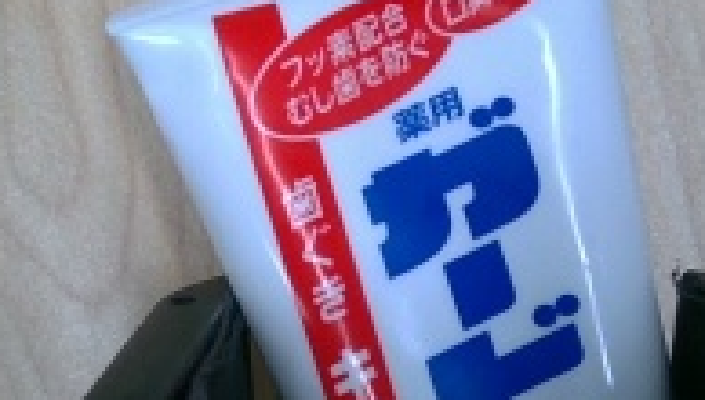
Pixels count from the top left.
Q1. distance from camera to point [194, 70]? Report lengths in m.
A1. approx. 0.074 m

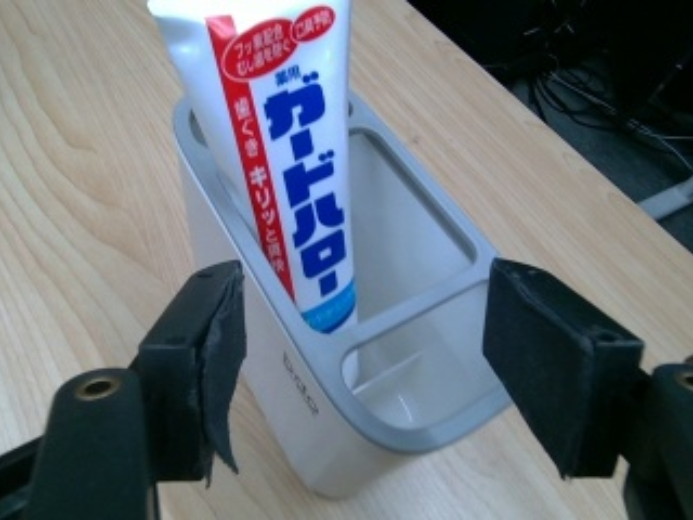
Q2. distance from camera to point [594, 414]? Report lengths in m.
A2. approx. 0.071 m

